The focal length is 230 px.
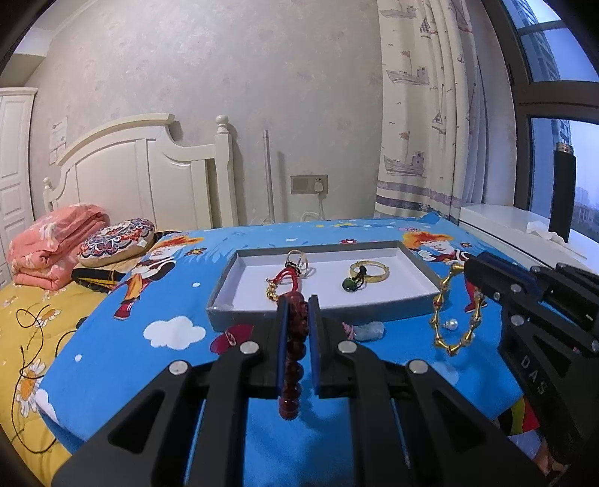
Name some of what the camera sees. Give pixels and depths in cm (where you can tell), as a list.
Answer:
- grey tray (326, 310)
- pearl (453, 324): 21.2 cm
- dark red brooch (232, 337): 20.8 cm
- dark red bead bracelet (292, 375)
- green bead (349, 284): 31.1 cm
- black bottle (562, 195)

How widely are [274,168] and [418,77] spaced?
767mm

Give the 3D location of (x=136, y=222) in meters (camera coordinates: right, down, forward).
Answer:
(-0.675, -0.099, 0.786)

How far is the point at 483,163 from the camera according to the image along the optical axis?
0.551m

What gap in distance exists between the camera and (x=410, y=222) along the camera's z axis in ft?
2.039

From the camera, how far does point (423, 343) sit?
206mm

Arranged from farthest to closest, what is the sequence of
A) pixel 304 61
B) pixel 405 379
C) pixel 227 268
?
1. pixel 304 61
2. pixel 227 268
3. pixel 405 379

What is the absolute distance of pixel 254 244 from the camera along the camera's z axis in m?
0.500

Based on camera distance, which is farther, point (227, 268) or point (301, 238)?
point (301, 238)

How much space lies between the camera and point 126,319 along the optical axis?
25.0 centimetres

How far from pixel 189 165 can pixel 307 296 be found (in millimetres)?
938

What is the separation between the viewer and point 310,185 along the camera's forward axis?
1.070 m

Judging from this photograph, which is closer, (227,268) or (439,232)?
(227,268)

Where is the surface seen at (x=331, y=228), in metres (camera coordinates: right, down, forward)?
(0.082, -0.045, 0.579)

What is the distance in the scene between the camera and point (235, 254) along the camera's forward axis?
1.241ft

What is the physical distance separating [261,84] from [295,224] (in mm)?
767

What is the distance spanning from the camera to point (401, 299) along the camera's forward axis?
235mm

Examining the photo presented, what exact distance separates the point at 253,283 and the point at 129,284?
237 mm
